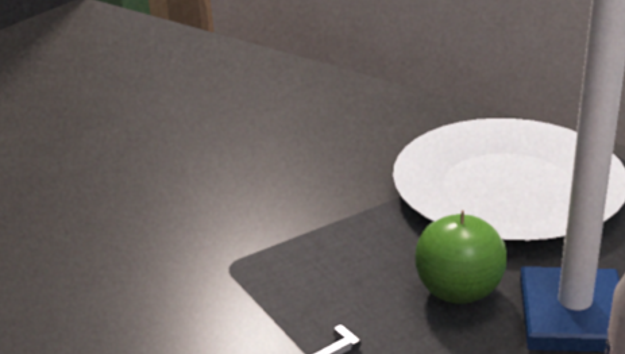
How far is pixel (555,187) to the hex key at (330,351)? Roughly 27.2 cm
How far is pixel (494,237) to the plate at (498,176)? Roughly 16.6 cm
How far is pixel (514,206) to pixel (393,19)? Roughly 54.0 cm
How far is pixel (442,207) to pixel (43,127)? Roughly 39.9 cm
Identify whichever of the plate at (498,176) and the hex key at (330,351) lies farther from the camera. The plate
What's the distance to pixel (282,262) from the camera position? Roughly 72.4 cm
How far does pixel (393,19) lie from the point of view of this shot? Roughly 125.4 cm
Can you tell how far pixel (494,237) is from the camera? Roughly 65.0 cm
